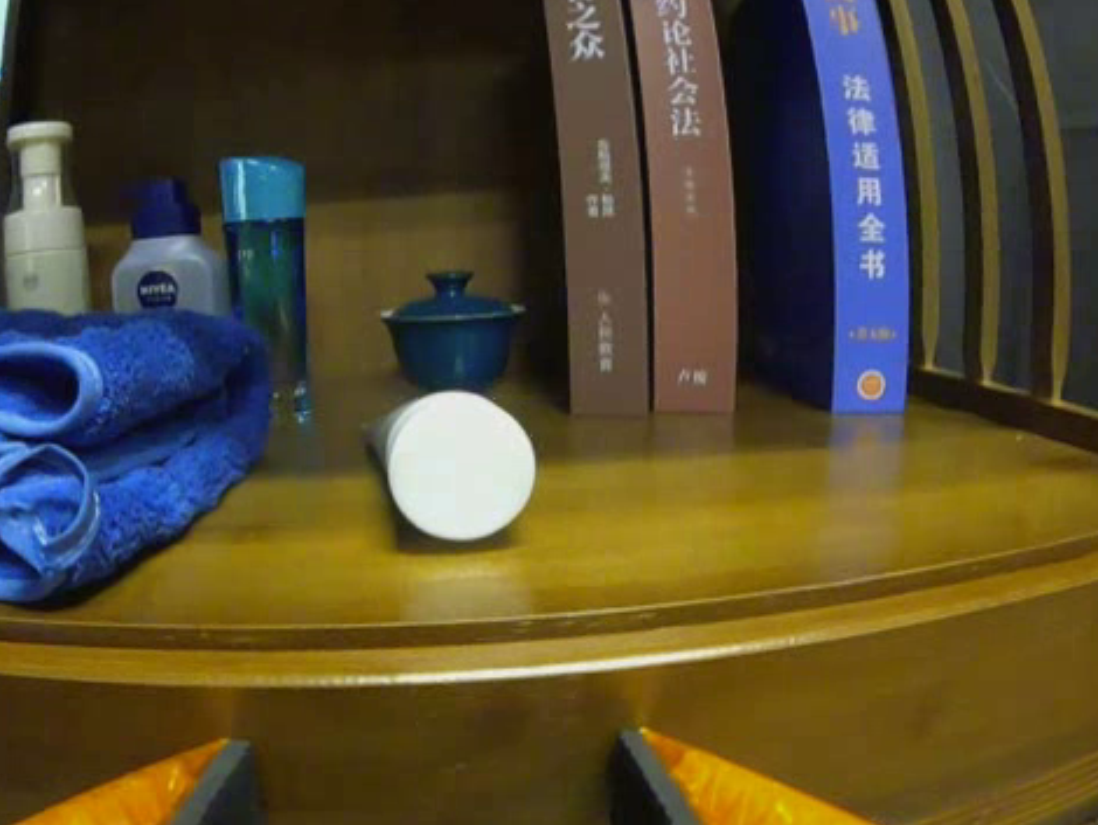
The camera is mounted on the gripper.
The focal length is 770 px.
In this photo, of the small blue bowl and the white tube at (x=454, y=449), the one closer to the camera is the white tube.
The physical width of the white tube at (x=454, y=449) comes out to 1.4 in.
